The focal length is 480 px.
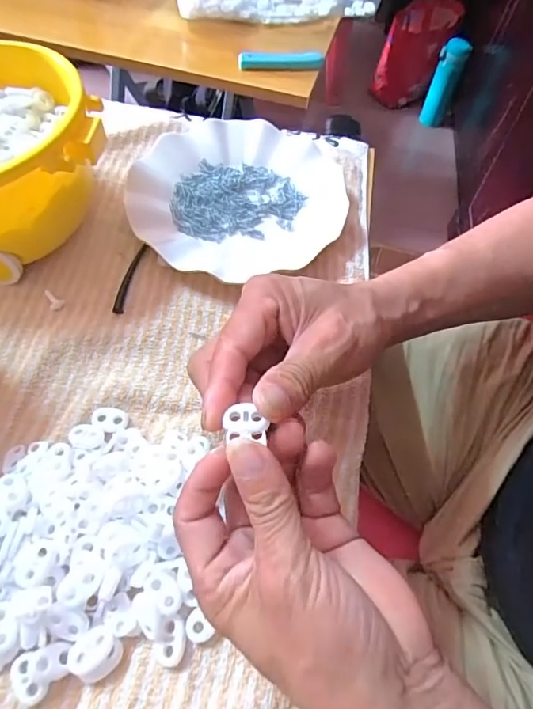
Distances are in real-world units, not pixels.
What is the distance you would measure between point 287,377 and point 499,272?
17.8 centimetres

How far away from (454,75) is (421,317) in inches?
48.01

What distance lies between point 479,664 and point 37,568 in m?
0.290

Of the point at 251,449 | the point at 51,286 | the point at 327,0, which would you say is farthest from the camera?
the point at 327,0

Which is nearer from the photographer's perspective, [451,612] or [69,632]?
[69,632]

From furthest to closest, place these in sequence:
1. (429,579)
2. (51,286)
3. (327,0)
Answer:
(327,0) → (429,579) → (51,286)

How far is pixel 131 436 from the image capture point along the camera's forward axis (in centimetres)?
30.8

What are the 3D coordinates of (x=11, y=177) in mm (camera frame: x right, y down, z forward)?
(-157, -110, 288)

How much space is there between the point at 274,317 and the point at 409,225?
0.968 meters

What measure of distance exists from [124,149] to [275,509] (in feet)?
1.237

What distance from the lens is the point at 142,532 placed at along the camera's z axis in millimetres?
274

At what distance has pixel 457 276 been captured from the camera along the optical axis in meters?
0.310

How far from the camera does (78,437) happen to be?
0.996 feet

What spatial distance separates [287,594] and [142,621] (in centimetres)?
10.1

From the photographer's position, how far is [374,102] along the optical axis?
4.362 ft

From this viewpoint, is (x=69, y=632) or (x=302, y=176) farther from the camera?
(x=302, y=176)

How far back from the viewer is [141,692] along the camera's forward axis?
25.9 cm

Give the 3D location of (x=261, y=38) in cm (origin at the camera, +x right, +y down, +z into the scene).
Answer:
(-0.6, -41.2, 58.7)

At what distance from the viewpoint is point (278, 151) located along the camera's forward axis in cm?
43.8

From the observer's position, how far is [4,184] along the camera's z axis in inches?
11.33

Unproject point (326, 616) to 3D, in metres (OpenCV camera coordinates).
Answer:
(0.023, 0.101, 0.200)

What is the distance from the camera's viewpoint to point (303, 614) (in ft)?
0.660
